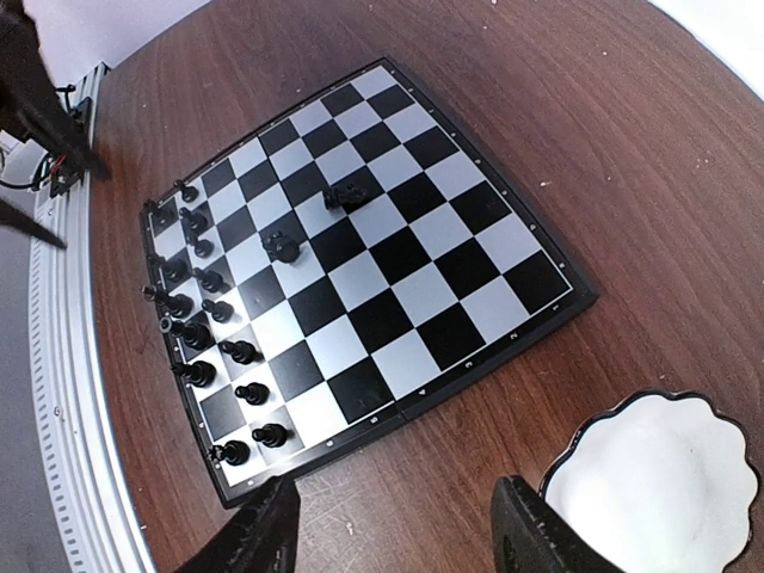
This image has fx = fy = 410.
How far do I need to slide sideways to line up with the white scalloped bowl at pixel (653,482)? Report lengths in inches. Round it. right 6
How far am I from the board at pixel (418,287), measured at the fingertips? Report lengths in inches. Round it. Number only. 7
